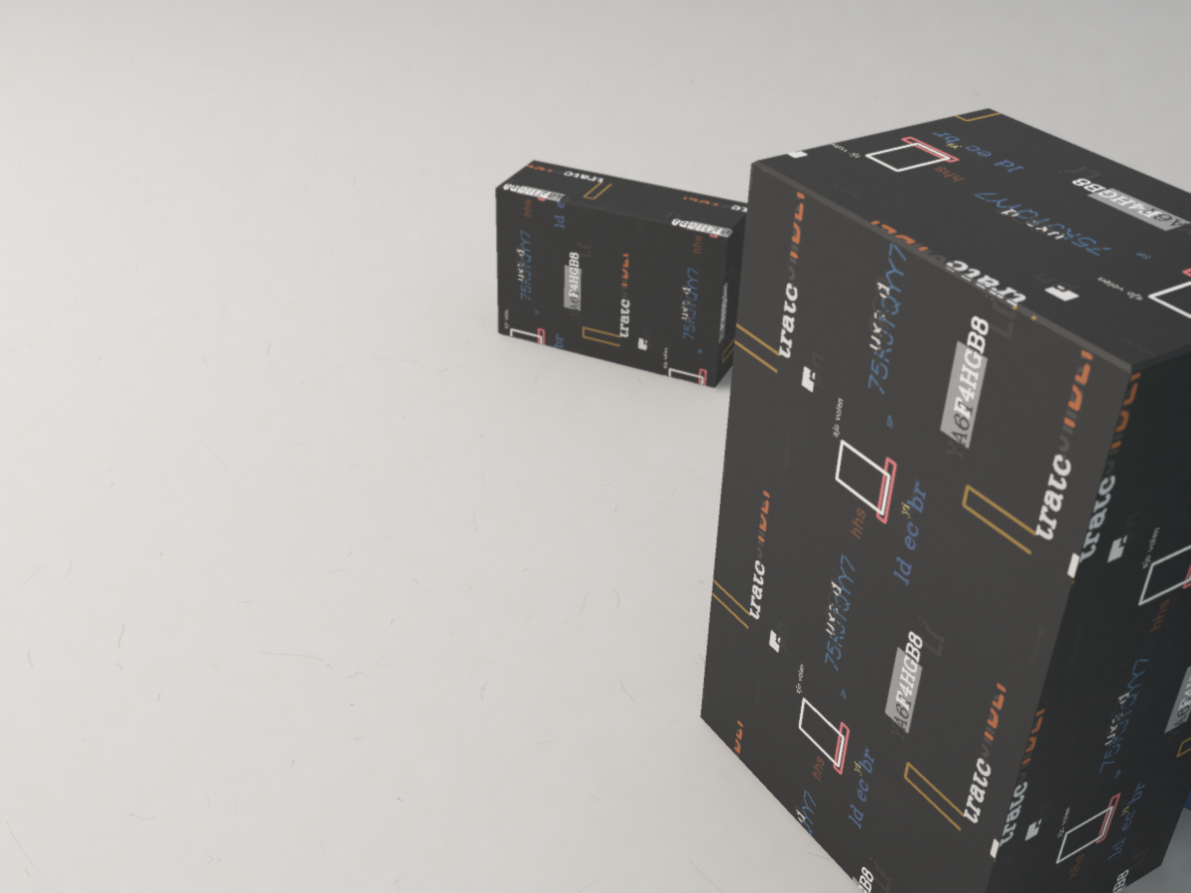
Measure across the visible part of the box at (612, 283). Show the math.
Real span ~ 6.8 cm
Edges: (597, 358), (633, 180)
Span in the image = sqrt((633 - 597)**2 + (358 - 180)**2) = 182 px
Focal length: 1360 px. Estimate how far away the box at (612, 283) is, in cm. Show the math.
Distance from the camera = focal length * real span / span in the image = 1360 * 6.8 / 182 = 50.8 cm
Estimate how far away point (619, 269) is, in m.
0.497
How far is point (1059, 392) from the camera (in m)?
0.222
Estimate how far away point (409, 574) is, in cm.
41.1
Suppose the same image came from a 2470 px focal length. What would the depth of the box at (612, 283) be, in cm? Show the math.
Distance from the camera = focal length * real span / span in the image = 2470 * 6.8 / 182 = 92.3 cm
